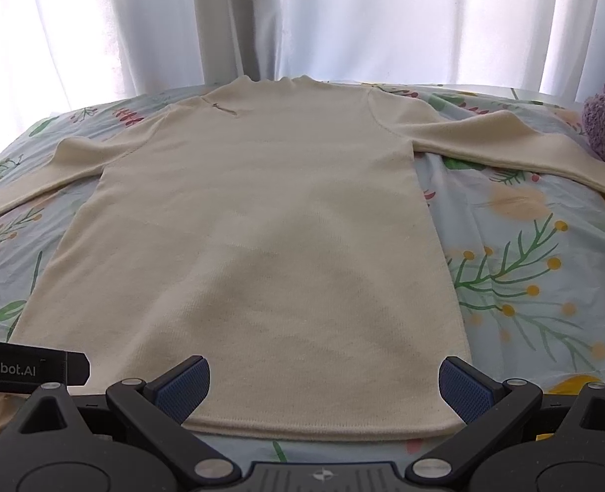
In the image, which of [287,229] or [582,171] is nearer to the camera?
[287,229]

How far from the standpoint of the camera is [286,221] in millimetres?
316

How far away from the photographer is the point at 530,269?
0.269 m

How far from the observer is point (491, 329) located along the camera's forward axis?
23.7 cm

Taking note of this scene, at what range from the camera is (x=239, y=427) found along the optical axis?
189 mm

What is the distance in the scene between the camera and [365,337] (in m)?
0.227

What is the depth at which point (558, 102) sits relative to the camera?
53.6 centimetres

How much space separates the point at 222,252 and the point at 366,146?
8.56 inches

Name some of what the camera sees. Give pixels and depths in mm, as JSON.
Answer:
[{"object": "curtain", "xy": [318, 2], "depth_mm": 556}]

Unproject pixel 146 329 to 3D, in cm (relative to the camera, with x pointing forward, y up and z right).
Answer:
(22.7, -5.3, -10.4)

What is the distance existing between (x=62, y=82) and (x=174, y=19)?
327 mm

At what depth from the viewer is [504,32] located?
0.519 metres

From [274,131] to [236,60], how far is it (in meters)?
0.302

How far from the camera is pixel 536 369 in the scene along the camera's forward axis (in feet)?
0.683

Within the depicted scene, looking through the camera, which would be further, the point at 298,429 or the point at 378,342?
the point at 378,342

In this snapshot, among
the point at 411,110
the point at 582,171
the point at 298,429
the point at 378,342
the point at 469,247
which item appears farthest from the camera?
the point at 411,110

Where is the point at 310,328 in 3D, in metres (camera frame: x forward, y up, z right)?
(0.234, -0.052, 0.005)

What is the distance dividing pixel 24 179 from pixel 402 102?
62.3 centimetres
